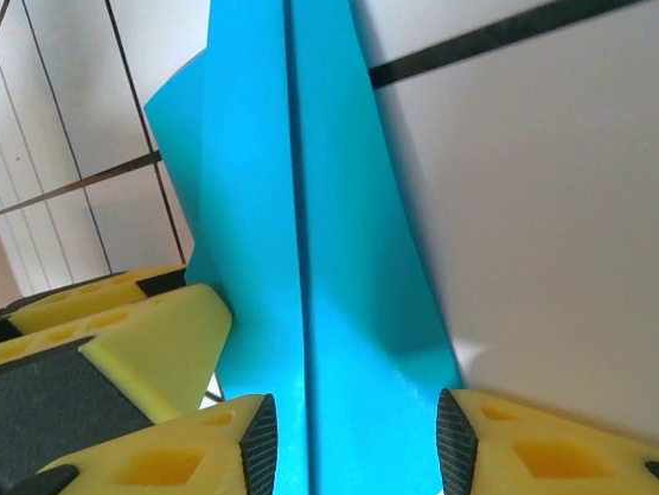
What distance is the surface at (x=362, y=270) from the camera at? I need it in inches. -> Somewhere near 4.0 in.
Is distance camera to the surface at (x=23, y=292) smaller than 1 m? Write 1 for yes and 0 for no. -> 1
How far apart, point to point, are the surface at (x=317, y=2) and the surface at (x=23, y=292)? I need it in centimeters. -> Close to 59.6 cm.
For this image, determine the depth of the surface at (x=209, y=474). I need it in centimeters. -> Around 6.4 cm.
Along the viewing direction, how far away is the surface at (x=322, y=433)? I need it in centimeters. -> Roughly 13.2 cm from the viewpoint.
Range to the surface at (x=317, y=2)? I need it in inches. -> 3.5 in from the camera.
